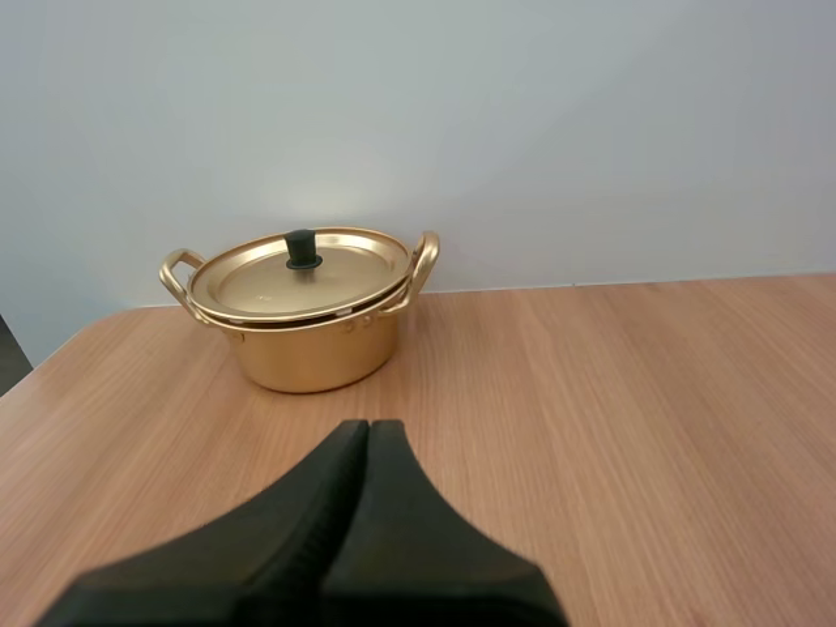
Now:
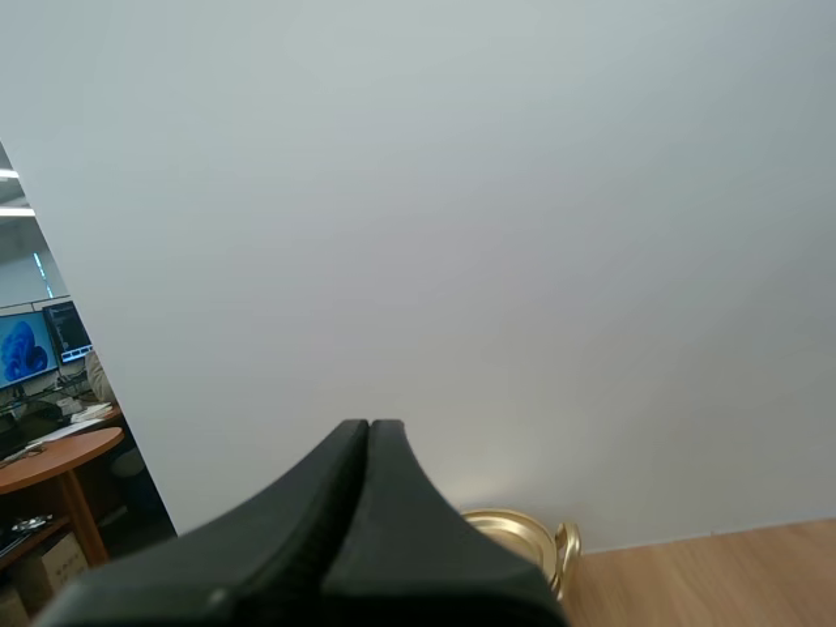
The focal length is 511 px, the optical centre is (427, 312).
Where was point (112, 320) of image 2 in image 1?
out of view
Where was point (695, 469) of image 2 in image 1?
[576, 213]
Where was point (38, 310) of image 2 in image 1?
out of view
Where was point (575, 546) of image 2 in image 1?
[431, 253]
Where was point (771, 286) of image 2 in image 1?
out of view
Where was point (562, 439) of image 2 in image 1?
[441, 155]
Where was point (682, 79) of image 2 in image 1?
out of view
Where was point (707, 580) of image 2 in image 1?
[559, 319]
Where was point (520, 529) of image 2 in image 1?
[377, 246]
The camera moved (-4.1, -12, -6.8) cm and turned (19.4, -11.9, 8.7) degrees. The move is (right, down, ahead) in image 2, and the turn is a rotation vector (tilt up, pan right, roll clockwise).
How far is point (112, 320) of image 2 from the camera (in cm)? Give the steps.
In image 1: out of view, so can't triangulate
Estimated depth ≈ 55.9 cm
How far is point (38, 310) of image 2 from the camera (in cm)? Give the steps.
In image 1: out of view, so can't triangulate
Estimated depth ≈ 277.9 cm
